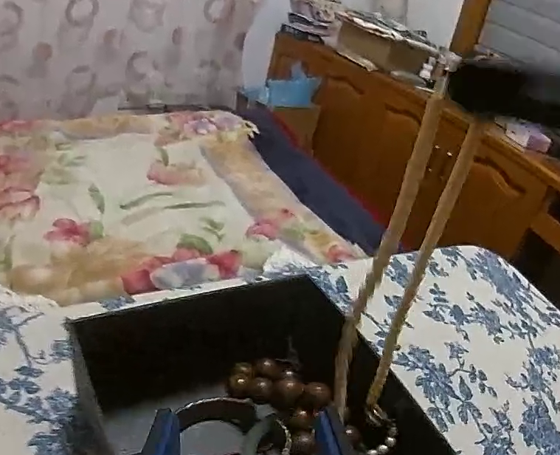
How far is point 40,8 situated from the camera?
4.981ft

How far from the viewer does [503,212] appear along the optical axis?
1.308 metres

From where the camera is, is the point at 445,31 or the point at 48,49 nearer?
the point at 48,49

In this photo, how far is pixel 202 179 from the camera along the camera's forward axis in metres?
1.061

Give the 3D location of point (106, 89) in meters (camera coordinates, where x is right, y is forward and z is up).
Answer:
(-0.758, 1.879, 0.647)

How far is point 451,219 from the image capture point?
4.826 ft

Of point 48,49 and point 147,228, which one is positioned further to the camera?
point 48,49

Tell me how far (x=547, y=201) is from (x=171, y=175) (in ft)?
3.480

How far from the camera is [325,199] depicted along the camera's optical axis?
1124mm

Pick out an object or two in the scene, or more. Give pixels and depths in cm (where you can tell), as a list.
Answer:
- black jewelry box [132, 351]: 19.4 cm
- long tan bead necklace [420, 269]

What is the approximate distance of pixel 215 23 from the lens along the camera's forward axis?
194.8cm

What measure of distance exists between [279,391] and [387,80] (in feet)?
5.378

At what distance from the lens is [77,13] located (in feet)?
5.311

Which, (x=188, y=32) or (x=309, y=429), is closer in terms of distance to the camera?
(x=309, y=429)

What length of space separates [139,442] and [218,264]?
0.575 m

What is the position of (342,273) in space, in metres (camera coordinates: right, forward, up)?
(0.049, 0.350, -0.035)

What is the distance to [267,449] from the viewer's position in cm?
18.9

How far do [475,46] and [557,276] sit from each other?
3.512 ft
